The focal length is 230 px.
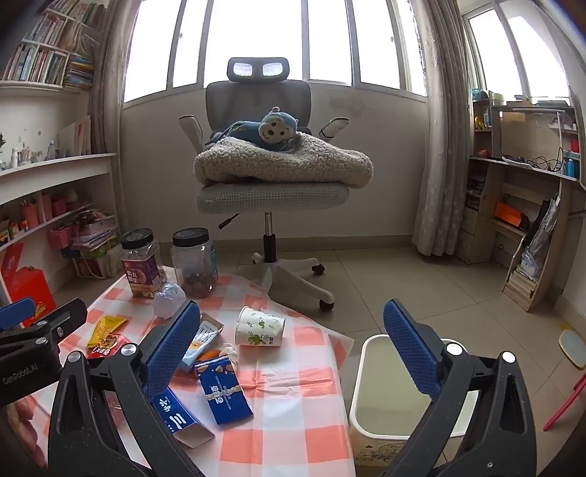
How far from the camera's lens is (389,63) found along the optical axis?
3.656ft

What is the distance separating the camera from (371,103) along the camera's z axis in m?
1.199

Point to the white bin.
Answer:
[369,370]

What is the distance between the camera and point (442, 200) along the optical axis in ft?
3.751

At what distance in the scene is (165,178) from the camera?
1.238m

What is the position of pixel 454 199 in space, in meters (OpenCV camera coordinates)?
(1.022, -0.253, 1.147)

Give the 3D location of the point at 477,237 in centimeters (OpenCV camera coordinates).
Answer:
(122.7, -1.8, 113.8)

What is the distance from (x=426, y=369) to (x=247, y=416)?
0.970 ft

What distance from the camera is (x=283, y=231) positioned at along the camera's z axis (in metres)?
1.442

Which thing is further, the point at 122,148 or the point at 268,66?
the point at 122,148

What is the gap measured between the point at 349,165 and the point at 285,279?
0.517 metres

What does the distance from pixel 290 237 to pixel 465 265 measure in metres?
1.220

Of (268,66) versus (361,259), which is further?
(361,259)

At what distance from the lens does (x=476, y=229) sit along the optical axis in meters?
1.118

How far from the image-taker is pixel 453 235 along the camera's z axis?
121.3cm

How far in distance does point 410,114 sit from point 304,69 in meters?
0.769

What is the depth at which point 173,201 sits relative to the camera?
129.5cm
